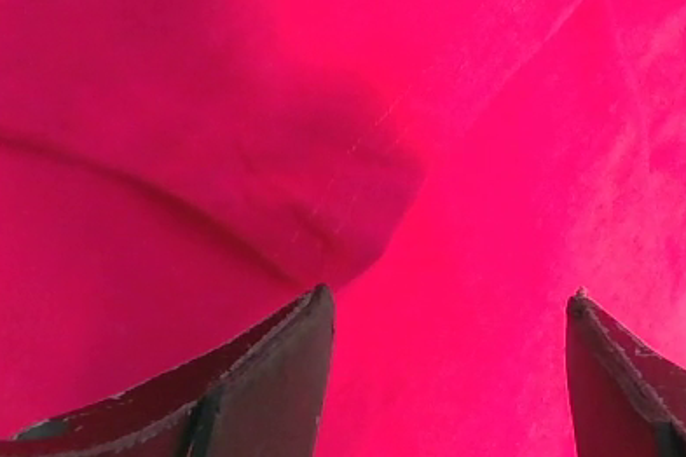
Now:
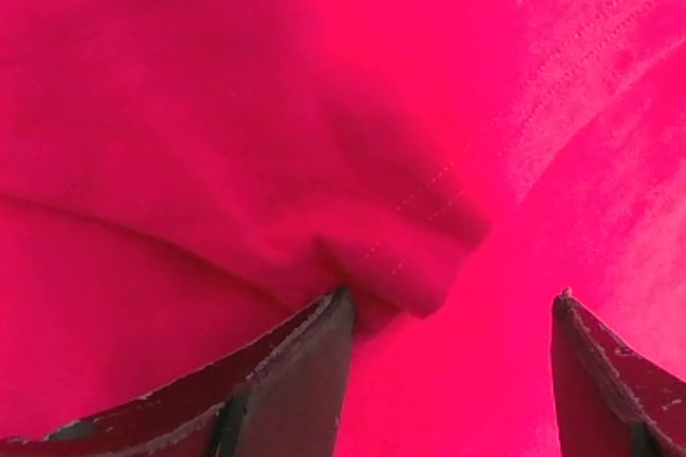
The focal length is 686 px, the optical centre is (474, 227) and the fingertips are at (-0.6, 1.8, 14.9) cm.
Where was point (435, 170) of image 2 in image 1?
[379, 112]
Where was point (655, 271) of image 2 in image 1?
[597, 210]
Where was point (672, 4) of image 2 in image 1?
out of view
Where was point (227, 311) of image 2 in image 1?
[202, 248]
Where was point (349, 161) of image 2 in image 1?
[300, 107]
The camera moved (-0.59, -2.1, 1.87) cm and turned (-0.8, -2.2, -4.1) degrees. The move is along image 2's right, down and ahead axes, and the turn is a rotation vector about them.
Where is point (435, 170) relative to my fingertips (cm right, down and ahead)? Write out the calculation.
Same point in image 1: (379, 112)
Lens distortion: small
With the camera's turn undone = (379, 112) rotated by (0.8, 2.2, 4.1) degrees = (414, 97)
Disparity in y = 97 - 170 = -73 px
Pixels from centre = 97 - 227 = -130 px
Depth = (focal length * move down - pixels from centre * move ahead) / disparity = (686 * (-2.1) - (-130) * 1.87) / (-73) = (-1440.6 - (-243.1)) / (-73) = -1197.5 / (-73) = 16.4 cm
Right of the camera = (x - centre x) * depth / focal length = (435 - 474) * 16.4 / 686 = -0.9 cm
Down from the camera = (y - centre y) * depth / focal length = (170 - 227) * 16.4 / 686 = -1.4 cm
Offset = (right, down, depth) - fingertips = (-0.9, -1.4, 16.4) - (-0.6, 1.8, 14.9) = (-0.3, -3.2, 1.5) cm
Between the fingers? no
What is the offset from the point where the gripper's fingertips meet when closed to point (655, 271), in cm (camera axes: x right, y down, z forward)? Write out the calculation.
Same point in image 1: (597, 210)
Lens distortion: small
With the camera's turn undone = (597, 210) rotated by (0.8, 2.2, 4.1) degrees = (626, 210)
Disparity in y = 210 - 271 = -61 px
Pixels from centre = 210 - 227 = -17 px
Depth = (focal length * move down - pixels from centre * move ahead) / disparity = (686 * (-2.1) - (-17) * 1.87) / (-61) = (-1440.6 - (-31.79)) / (-61) = -1408.81 / (-61) = 23.1 cm
Right of the camera = (x - centre x) * depth / focal length = (655 - 474) * 23.1 / 686 = 6.1 cm
Down from the camera = (y - centre y) * depth / focal length = (271 - 227) * 23.1 / 686 = 1.5 cm
Offset = (right, down, depth) - fingertips = (6.1, 1.5, 23.1) - (-0.6, 1.8, 14.9) = (6.7, -0.3, 8.2) cm
Between the fingers? no
